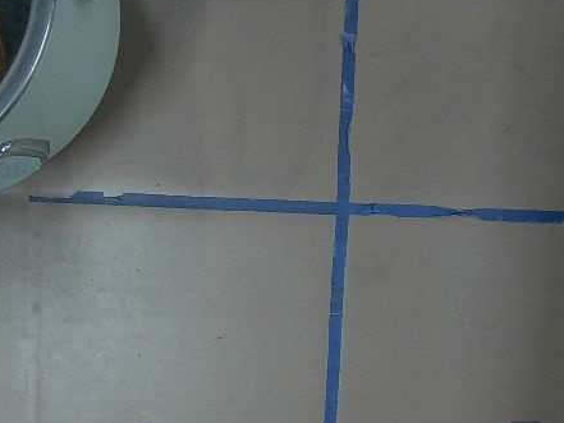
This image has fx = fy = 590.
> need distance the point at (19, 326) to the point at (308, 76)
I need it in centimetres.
Roughly 30.6cm.
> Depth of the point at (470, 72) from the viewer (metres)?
Its depth is about 0.452m.
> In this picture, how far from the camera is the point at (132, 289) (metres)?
Maybe 0.472m.
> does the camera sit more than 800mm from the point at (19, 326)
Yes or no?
No.
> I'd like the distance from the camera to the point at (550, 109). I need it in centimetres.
Its depth is about 45.2cm.
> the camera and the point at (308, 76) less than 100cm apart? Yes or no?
Yes.
